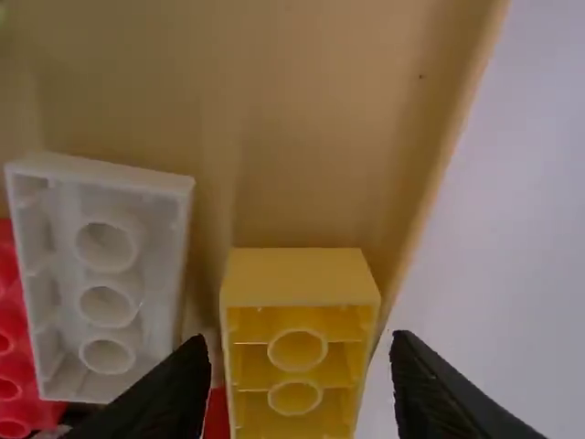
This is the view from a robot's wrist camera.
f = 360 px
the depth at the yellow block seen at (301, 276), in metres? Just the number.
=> 0.076
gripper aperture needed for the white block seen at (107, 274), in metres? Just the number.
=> 0.034
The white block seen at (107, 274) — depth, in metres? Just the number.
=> 0.080
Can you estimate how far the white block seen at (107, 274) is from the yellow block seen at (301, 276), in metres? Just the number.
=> 0.044
